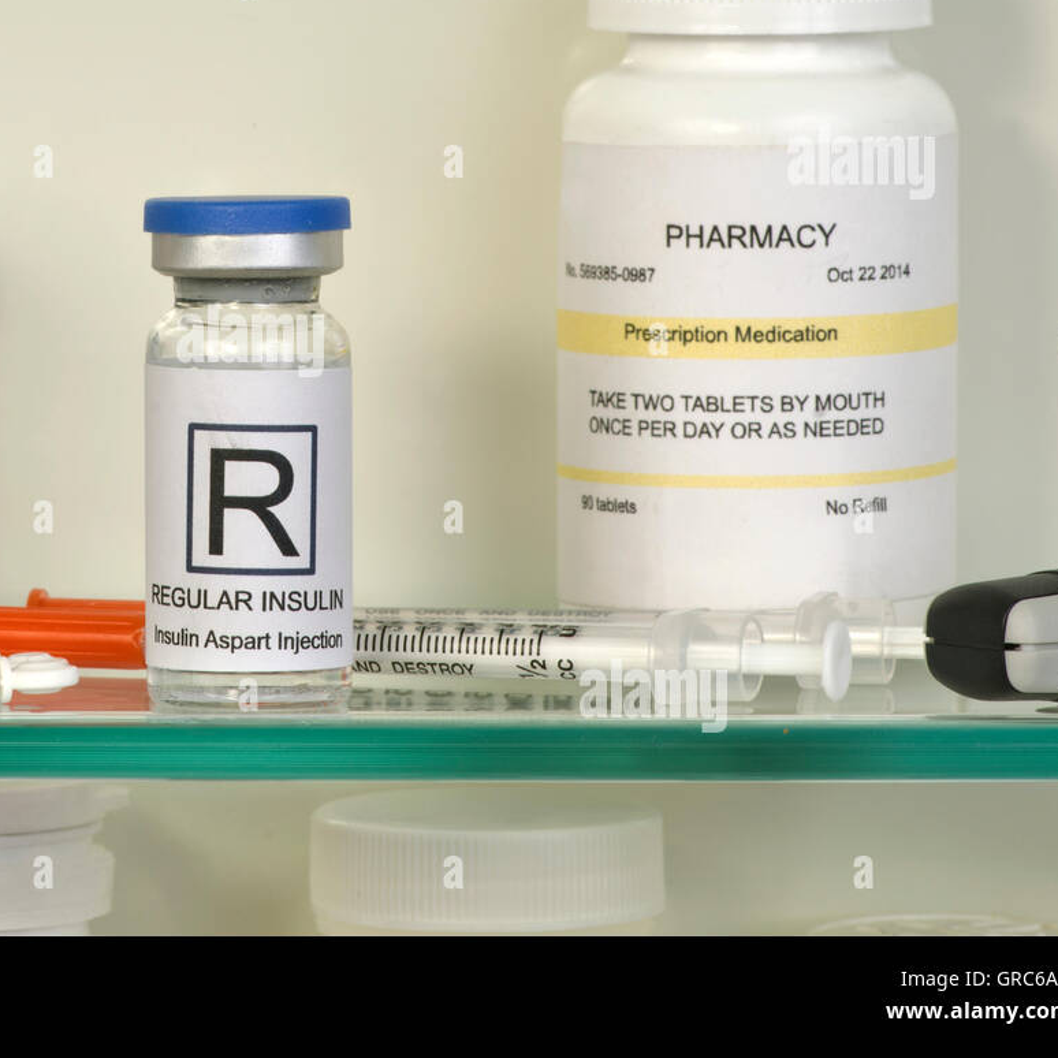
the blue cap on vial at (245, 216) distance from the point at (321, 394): 2 cm
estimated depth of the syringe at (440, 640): 40 cm
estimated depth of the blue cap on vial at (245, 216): 37 cm
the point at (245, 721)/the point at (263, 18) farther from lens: the point at (263, 18)
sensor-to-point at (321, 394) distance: 38 cm
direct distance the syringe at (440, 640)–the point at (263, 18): 9 cm
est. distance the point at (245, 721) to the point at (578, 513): 6 cm
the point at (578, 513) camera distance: 41 cm
